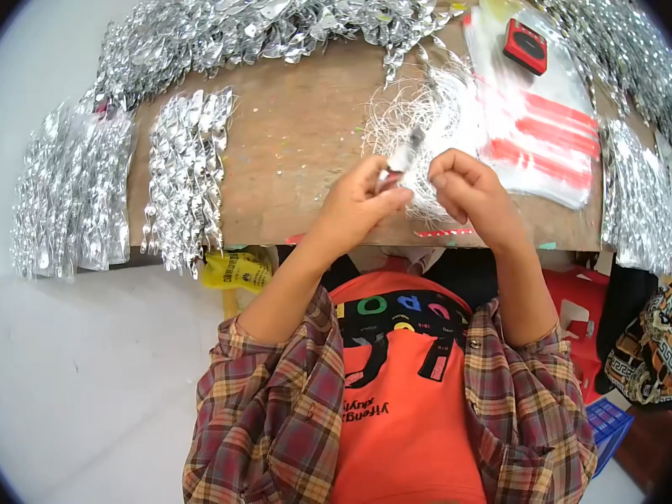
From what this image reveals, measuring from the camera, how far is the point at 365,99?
13.90 inches

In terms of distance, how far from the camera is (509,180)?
31.4 cm

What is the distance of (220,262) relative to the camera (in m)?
0.914

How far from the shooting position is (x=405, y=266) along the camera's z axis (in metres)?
1.034

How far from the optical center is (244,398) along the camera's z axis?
202 millimetres

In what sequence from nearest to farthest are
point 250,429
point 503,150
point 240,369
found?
point 250,429 → point 240,369 → point 503,150

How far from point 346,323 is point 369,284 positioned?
9.1 centimetres

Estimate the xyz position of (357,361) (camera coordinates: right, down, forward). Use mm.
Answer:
(23, 115, 254)

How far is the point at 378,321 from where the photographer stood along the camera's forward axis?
326mm

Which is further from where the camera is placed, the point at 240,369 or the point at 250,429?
the point at 240,369

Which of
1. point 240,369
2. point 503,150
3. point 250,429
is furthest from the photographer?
point 503,150

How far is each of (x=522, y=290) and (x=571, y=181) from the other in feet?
0.865

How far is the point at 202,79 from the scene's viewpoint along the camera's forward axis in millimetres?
388

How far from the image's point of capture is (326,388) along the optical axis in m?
0.191

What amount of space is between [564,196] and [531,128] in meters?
0.128

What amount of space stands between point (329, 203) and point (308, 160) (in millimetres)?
149

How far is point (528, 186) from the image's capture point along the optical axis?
0.310 m

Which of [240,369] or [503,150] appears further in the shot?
[503,150]

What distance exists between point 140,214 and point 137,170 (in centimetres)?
9.9

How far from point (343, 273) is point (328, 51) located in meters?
0.460

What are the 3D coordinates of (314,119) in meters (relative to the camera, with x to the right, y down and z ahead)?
(-0.034, -0.206, 0.364)

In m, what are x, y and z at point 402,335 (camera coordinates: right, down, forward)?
(0.076, 0.096, 0.278)
